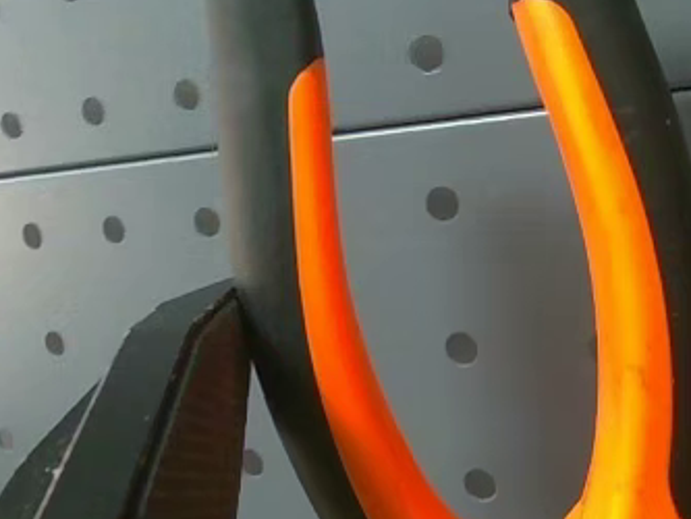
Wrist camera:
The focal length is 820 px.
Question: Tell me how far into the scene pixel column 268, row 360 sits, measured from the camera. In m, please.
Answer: 0.09 m

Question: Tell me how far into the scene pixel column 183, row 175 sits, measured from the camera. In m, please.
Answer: 0.16 m

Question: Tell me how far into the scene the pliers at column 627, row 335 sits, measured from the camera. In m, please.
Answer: 0.08 m

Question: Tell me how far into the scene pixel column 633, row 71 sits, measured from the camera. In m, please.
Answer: 0.08 m

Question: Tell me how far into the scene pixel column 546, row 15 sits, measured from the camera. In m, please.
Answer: 0.08 m

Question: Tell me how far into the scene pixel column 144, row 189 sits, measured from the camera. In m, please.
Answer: 0.17 m

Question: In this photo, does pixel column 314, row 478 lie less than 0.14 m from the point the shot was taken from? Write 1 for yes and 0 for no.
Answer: 1

